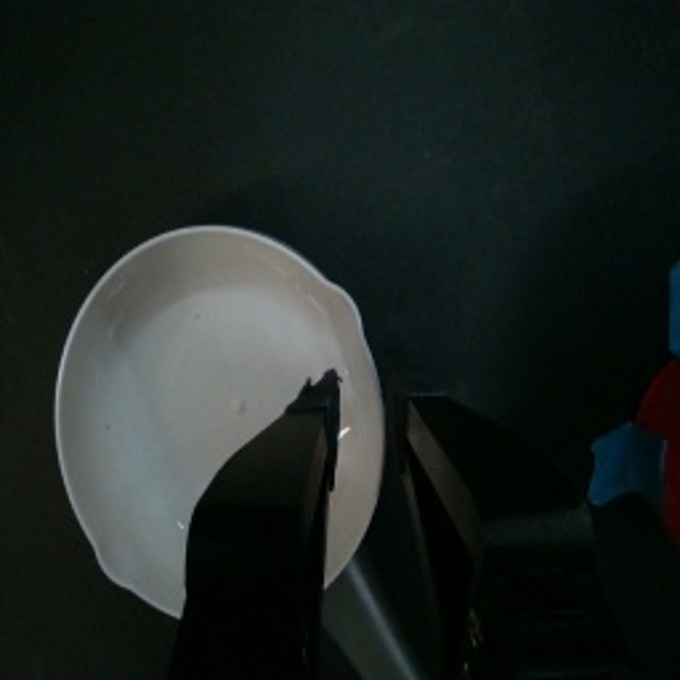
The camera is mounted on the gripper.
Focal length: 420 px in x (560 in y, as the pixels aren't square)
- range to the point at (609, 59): 155 millimeters
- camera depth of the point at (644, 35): 154 millimeters
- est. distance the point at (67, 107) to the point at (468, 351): 172 millimeters
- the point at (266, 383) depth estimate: 164 millimeters
